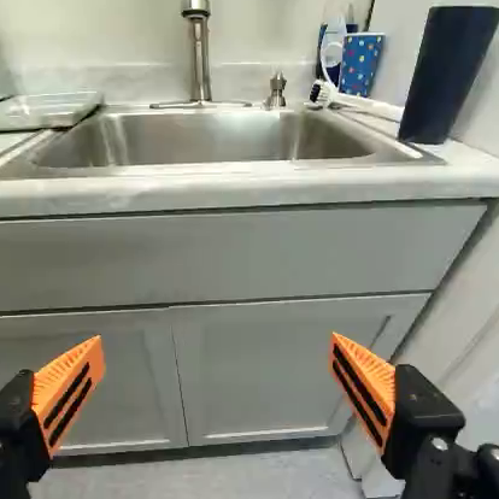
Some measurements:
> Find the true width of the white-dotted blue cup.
Just about 79 millimetres.
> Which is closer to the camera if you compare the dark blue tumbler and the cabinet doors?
The dark blue tumbler is nearer.
